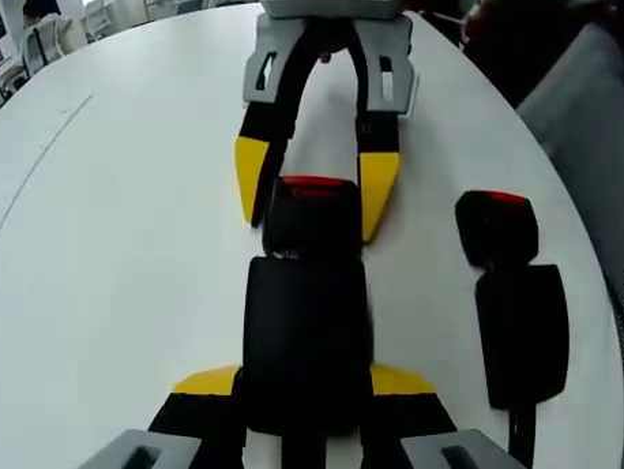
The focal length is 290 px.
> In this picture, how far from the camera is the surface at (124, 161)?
approx. 204 millimetres
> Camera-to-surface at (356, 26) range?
approx. 134 millimetres
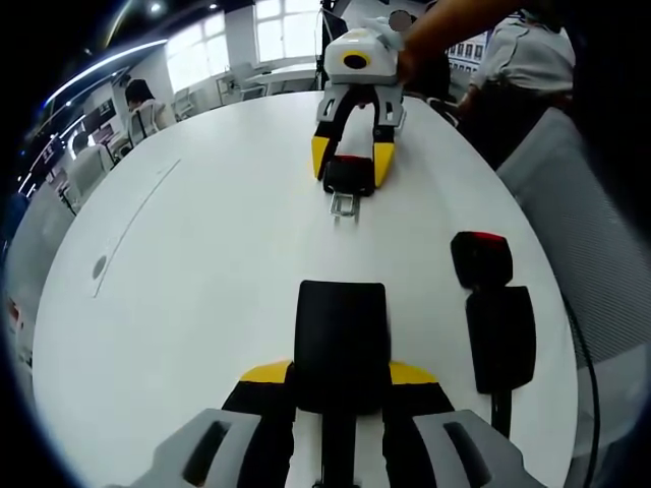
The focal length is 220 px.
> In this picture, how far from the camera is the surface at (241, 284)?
approx. 158 millimetres
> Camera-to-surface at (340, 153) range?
approx. 266 millimetres
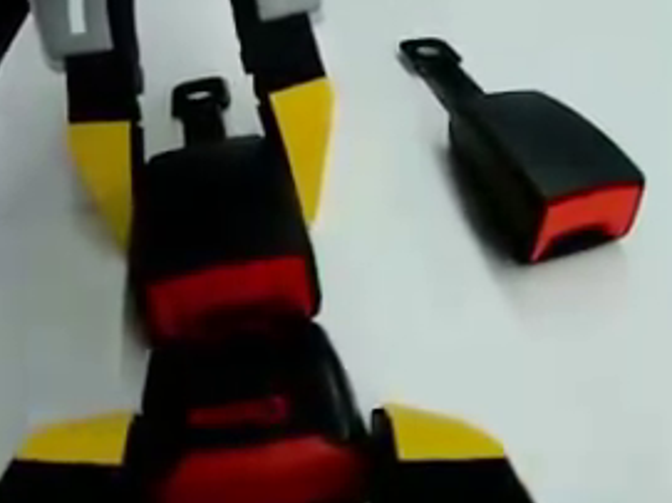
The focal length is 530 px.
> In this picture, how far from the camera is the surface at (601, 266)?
approx. 167 millimetres
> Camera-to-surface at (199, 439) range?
approx. 104 millimetres
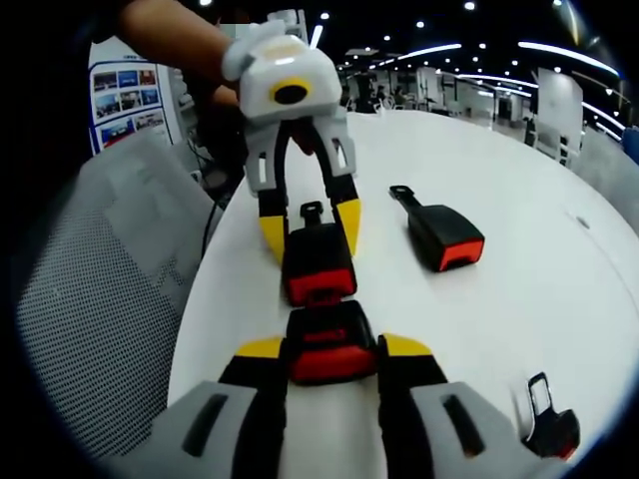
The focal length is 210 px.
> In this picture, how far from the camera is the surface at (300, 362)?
approx. 97 millimetres
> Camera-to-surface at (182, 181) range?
approx. 235 millimetres
